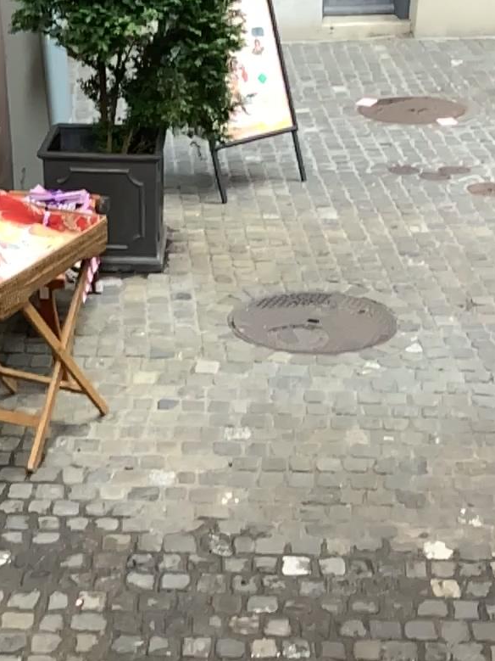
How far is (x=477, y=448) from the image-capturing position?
4760 millimetres

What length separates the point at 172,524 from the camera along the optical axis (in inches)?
171

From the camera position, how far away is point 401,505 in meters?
4.45

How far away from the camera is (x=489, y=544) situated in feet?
14.0

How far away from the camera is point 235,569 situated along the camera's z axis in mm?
4133
